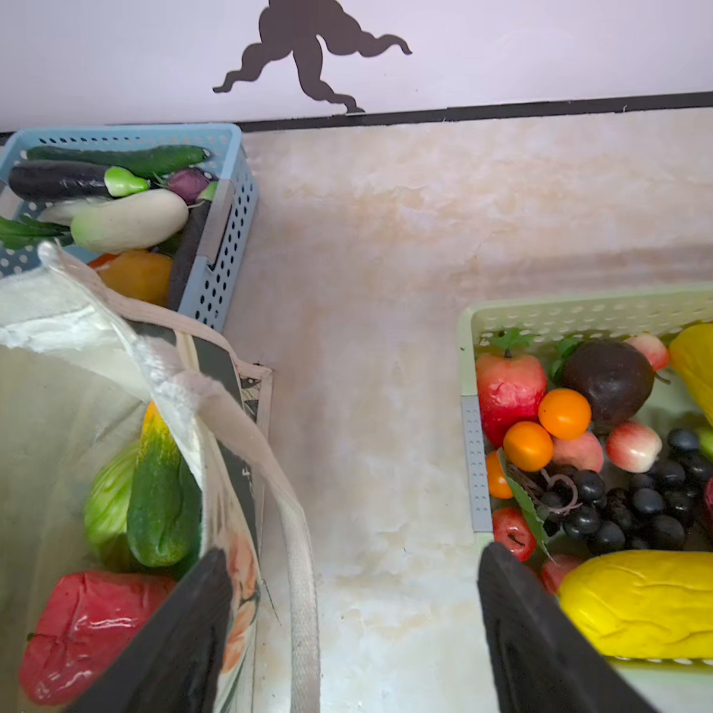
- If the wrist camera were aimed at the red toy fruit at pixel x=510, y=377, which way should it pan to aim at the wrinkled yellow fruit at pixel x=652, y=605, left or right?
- right
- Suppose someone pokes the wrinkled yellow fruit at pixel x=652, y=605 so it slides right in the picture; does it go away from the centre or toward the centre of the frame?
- away from the centre
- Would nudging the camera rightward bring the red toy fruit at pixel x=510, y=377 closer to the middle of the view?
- yes
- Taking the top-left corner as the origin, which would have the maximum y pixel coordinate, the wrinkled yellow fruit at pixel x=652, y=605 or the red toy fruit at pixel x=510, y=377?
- the wrinkled yellow fruit
